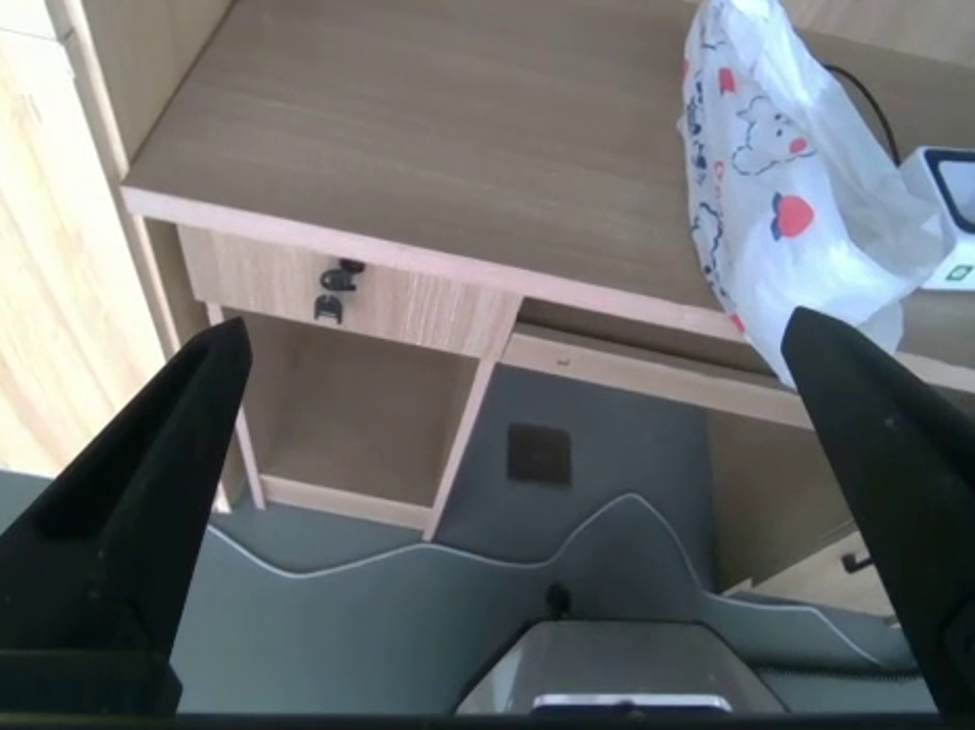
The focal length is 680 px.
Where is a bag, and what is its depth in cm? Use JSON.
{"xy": [814, 235], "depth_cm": 41.8}
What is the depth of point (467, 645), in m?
1.039
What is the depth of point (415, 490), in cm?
102.0
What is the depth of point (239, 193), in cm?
51.3
